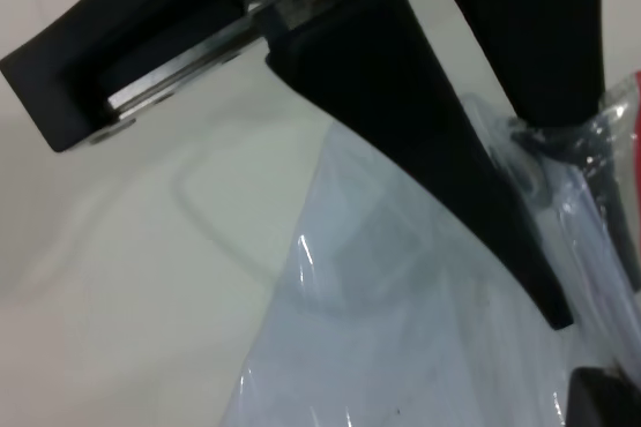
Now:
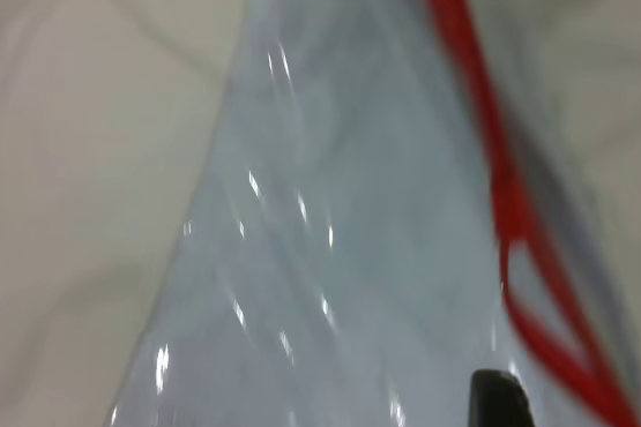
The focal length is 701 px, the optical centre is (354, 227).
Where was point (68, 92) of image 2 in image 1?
[138, 255]
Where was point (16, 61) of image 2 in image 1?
[82, 219]
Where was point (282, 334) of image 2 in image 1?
out of view
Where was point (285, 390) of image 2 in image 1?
out of view
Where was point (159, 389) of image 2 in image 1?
out of view
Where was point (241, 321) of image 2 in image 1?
out of view
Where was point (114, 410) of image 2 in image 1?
out of view
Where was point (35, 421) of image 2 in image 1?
out of view
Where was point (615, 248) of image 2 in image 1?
out of view
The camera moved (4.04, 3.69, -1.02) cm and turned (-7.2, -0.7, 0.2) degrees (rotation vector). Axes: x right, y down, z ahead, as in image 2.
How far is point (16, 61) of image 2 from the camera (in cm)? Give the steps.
Match in image 1: (82, 219)
Lens distortion: small
Corrected for the turn = (82, 219) rotated by (7.2, 0.7, -0.2) degrees = (89, 131)
Shift in x = 89 - 16 = 73 px
Pixels from centre = 89 - 354 = -265 px
Depth = (focal length × move right - pixels from centre × move ahead) / shift = (701 × 4.04 - (-265) × (-1.02)) / 73 = (2832.04 - 270.3) / 73 = 2561.74 / 73 = 35.1 cm
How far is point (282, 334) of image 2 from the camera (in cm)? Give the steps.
Match in image 1: out of view, so can't triangulate
Depth ≈ 27.7 cm
